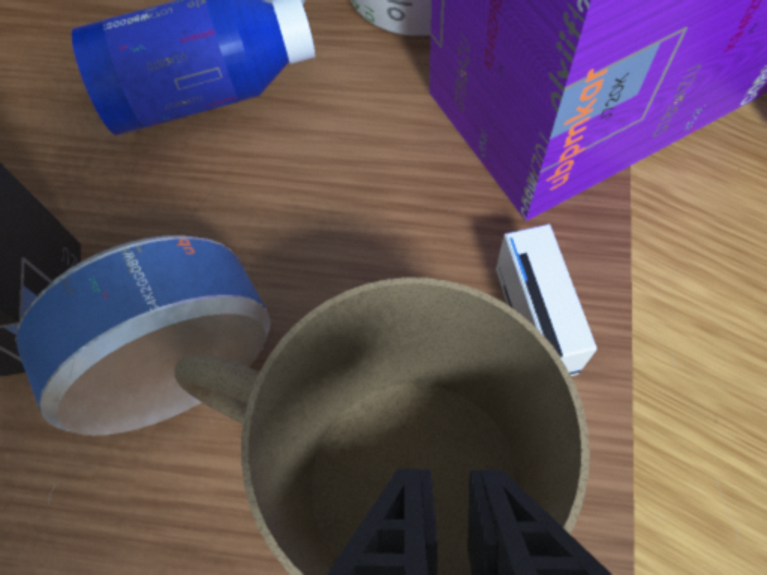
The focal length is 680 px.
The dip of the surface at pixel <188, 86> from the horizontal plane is 72 deg.
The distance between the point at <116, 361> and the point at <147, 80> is 149 millimetres.
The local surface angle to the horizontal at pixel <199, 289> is 39 deg.
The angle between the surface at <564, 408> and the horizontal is 89 deg.
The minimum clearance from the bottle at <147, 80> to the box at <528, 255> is 137 millimetres.
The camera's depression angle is 66 deg.
